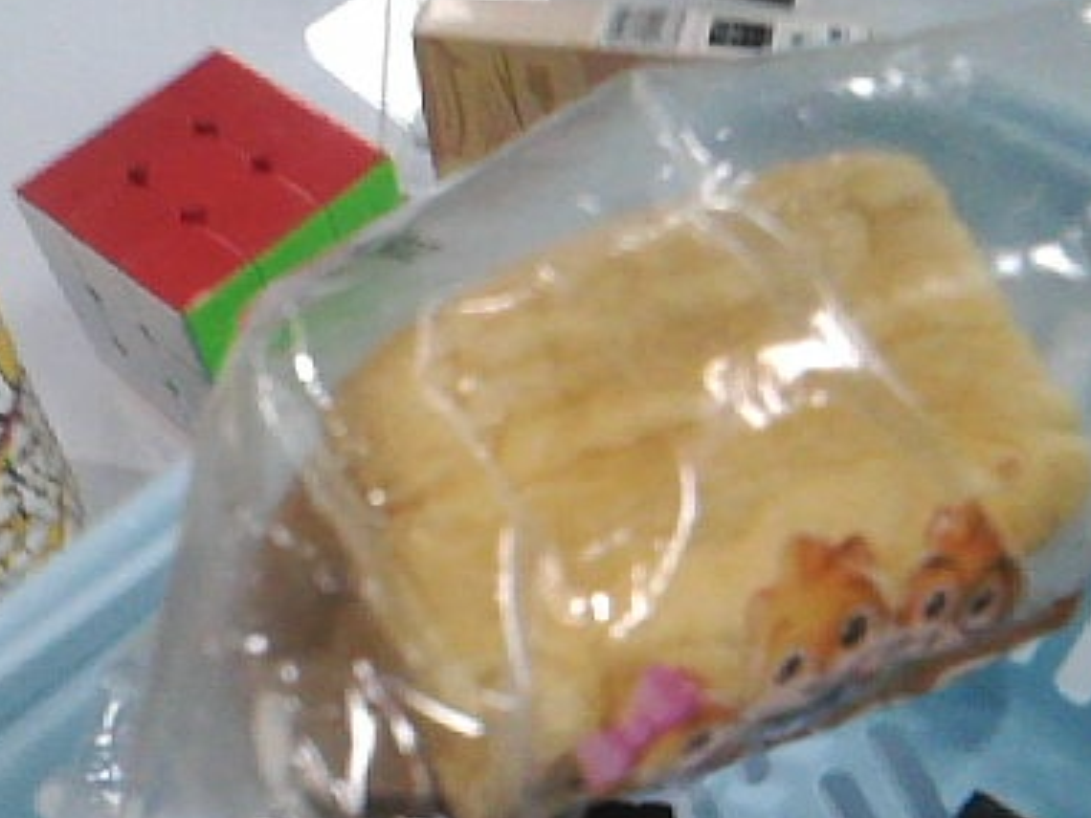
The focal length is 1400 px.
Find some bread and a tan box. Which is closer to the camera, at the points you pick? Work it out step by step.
Bread: at (730, 463), depth: about 10.5 cm
Tan box: at (500, 61), depth: about 49.0 cm
Compare the depths: 10.5 < 49.0
Closer to the camera: bread
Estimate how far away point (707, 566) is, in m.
0.100
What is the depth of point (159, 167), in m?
0.452
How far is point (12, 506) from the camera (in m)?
0.435
